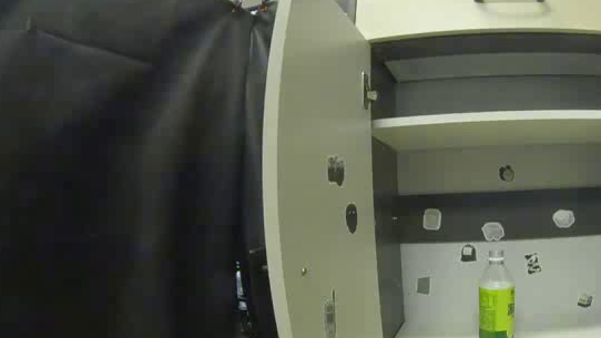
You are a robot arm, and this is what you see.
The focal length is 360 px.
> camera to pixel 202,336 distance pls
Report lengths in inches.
about 28.6 inches
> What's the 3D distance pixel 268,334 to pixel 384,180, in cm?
about 58.4 centimeters
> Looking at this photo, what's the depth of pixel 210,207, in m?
about 0.842 meters
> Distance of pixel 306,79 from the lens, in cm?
about 33.8 centimeters
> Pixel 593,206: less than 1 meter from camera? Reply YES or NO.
YES
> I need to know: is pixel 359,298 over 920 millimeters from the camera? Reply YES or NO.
NO
